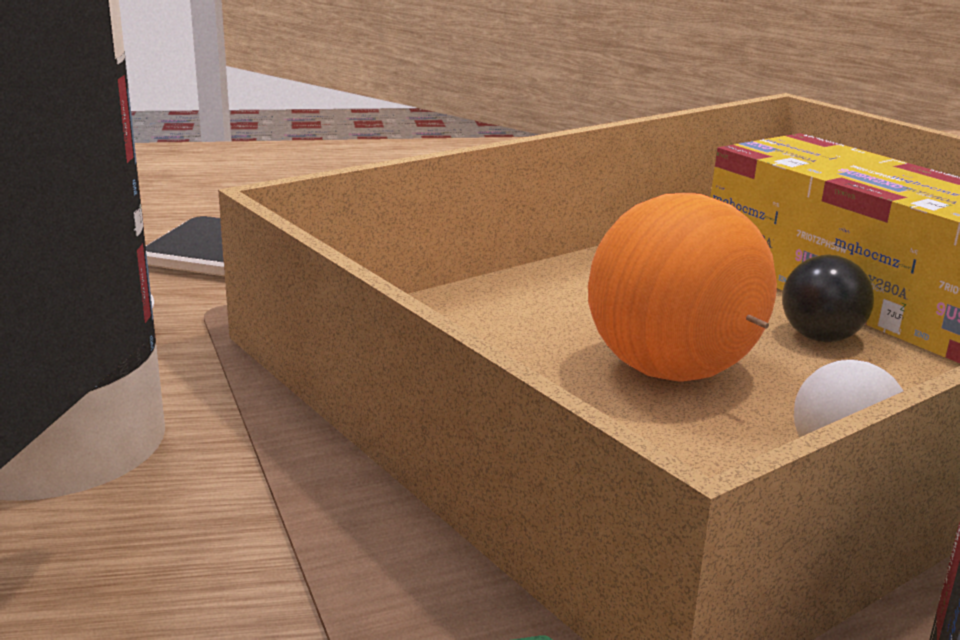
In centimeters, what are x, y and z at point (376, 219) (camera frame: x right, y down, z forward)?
(-5.2, -5.1, 53.9)

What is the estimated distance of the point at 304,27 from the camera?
519.4 centimetres

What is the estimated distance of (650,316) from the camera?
444mm

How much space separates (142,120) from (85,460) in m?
4.46

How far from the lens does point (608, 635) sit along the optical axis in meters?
0.32

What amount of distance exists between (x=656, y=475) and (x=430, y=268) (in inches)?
11.88

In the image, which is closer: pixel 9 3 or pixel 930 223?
pixel 9 3

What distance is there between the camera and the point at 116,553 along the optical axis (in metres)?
0.37

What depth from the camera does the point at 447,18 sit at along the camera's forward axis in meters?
4.65

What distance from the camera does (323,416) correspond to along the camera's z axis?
0.45 m

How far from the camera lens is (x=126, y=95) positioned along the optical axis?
1.254 ft

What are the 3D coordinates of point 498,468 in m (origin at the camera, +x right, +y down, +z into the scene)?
(0.006, 0.048, 0.350)

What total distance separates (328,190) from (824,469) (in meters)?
0.29

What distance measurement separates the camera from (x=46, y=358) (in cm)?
30.2

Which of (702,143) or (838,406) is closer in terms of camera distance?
(838,406)

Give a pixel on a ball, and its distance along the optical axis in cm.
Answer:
(828, 298), 50.3 cm

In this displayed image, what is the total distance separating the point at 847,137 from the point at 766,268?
25.9 centimetres

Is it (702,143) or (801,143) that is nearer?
(801,143)
